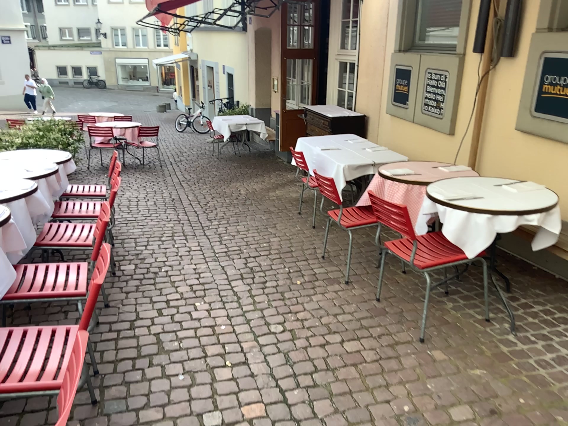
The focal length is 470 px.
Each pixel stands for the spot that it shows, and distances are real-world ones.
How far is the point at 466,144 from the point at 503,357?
2.39 m

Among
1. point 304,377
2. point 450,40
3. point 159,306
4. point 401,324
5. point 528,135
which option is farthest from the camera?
point 450,40

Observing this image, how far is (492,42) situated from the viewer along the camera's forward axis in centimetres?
384

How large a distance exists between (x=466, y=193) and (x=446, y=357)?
3.11ft

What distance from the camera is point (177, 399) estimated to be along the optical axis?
2.12 m

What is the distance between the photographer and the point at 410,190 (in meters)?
3.00

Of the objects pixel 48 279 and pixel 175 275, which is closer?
pixel 48 279

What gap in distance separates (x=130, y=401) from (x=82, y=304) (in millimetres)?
829

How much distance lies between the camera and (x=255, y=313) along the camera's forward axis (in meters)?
2.96

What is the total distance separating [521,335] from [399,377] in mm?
840

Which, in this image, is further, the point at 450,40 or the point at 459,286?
the point at 450,40

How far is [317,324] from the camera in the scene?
9.18 feet

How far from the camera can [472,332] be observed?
2.63 metres

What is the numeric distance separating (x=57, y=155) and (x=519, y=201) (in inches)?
143

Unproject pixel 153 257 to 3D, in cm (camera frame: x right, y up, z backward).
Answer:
(-104, -36, -390)

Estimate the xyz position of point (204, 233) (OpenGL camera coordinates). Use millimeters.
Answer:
(-722, -190, -4539)

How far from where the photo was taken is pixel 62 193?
399 centimetres

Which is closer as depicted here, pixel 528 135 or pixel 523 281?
pixel 523 281

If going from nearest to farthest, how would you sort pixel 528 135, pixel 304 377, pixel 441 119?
pixel 304 377 → pixel 528 135 → pixel 441 119

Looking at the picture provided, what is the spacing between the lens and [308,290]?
10.7 feet

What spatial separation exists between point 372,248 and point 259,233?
3.63ft

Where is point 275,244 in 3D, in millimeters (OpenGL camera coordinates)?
(-37, -275, -4207)

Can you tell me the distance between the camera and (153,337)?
265 cm
